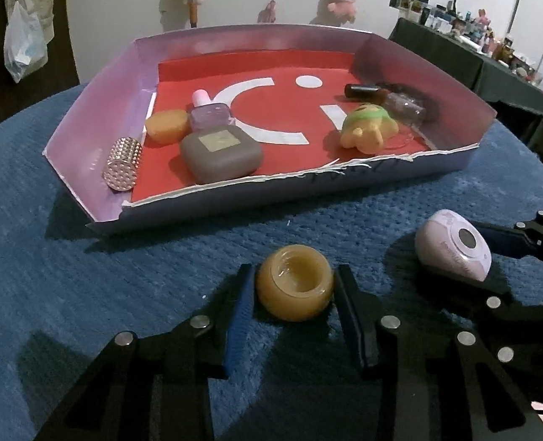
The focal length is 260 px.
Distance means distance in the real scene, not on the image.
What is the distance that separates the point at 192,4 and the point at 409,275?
4.036 feet

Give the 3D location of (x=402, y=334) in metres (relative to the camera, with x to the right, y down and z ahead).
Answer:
(0.039, 0.036, 0.067)

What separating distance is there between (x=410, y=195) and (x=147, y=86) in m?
0.305

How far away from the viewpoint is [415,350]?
2.33 inches

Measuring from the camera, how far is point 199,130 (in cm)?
17.8

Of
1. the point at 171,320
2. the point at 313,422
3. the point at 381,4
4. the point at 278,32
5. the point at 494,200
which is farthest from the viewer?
the point at 381,4

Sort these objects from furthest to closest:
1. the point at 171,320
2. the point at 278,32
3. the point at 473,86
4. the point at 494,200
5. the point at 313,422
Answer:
the point at 473,86, the point at 278,32, the point at 494,200, the point at 171,320, the point at 313,422

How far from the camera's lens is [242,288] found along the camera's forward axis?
0.326ft

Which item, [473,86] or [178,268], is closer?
[178,268]

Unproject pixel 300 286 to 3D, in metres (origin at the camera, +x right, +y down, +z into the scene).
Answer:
(0.012, 0.029, 0.112)

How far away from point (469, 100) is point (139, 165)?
0.937 ft

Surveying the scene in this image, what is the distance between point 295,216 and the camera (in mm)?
157

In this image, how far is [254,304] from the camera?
123 millimetres

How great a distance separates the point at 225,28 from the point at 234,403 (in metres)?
0.331

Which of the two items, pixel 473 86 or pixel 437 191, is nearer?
pixel 437 191

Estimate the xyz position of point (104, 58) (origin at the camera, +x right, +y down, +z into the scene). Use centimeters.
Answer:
(-89.3, -81.0, 93.8)

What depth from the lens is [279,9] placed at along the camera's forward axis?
38.41 inches

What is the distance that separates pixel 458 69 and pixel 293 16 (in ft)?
2.819

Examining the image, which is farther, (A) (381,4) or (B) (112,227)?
(A) (381,4)

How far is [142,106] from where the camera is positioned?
23.6 cm

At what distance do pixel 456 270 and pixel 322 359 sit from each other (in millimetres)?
81

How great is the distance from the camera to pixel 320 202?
165mm

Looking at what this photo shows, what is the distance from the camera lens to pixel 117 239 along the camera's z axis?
14.0 cm
